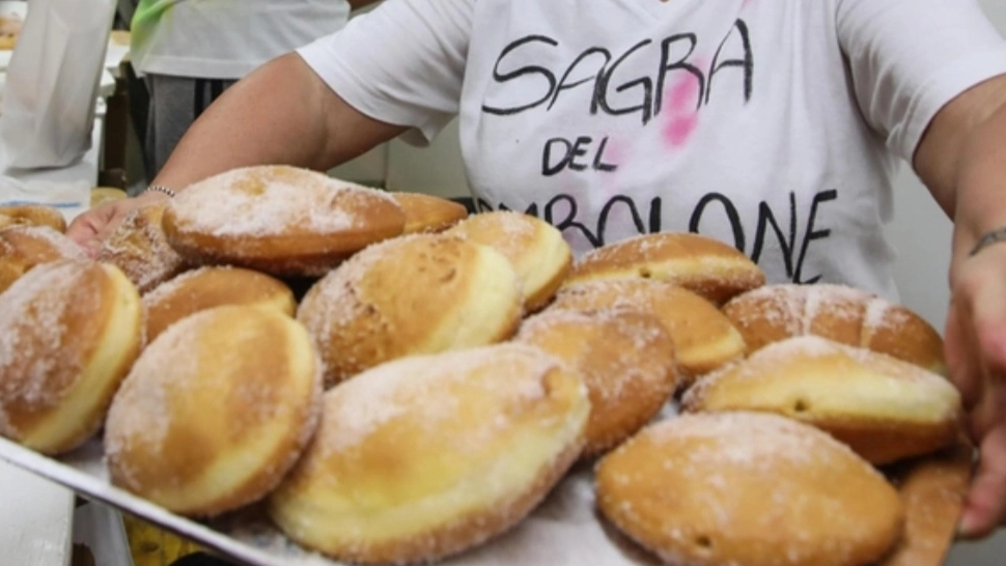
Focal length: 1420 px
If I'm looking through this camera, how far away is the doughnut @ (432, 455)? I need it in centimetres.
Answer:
51.9 centimetres
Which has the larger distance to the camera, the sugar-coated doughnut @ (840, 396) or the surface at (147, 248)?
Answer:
the surface at (147, 248)
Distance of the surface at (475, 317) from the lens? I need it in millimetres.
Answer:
574 millimetres
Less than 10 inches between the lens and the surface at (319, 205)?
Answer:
no
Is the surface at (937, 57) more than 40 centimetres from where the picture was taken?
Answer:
yes
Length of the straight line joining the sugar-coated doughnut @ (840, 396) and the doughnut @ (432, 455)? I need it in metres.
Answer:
0.164 metres
